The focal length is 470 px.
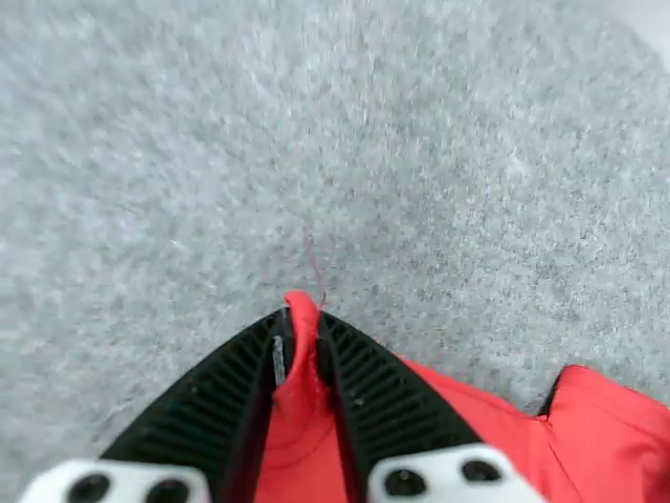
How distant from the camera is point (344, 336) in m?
0.117

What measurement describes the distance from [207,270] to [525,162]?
15.8cm

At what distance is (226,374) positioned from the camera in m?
0.102

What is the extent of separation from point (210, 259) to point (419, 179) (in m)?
0.099

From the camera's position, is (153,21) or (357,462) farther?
(153,21)

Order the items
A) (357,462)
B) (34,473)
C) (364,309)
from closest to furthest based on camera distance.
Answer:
(357,462) < (34,473) < (364,309)

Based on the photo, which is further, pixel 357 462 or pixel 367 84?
pixel 367 84

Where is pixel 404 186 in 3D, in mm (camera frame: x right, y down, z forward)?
(37, -27, 212)

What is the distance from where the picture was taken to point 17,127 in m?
0.158

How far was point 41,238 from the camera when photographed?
160mm

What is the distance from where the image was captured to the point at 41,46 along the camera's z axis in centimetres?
16.0

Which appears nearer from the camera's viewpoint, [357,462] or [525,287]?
[357,462]

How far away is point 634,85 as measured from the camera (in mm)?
260

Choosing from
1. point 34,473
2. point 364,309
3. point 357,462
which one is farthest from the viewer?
point 364,309

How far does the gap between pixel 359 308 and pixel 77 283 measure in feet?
0.355

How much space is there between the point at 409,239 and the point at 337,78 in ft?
0.249

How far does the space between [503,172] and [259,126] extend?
0.118 m

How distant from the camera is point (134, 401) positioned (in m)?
0.171

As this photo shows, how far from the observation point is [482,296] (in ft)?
0.734

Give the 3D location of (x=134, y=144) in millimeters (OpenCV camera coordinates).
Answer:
(-68, -37, 171)

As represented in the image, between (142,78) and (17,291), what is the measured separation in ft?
0.278

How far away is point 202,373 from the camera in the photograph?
10.1 centimetres

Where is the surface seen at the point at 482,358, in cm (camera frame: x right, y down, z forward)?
(7.4, 5.3, 22.3)
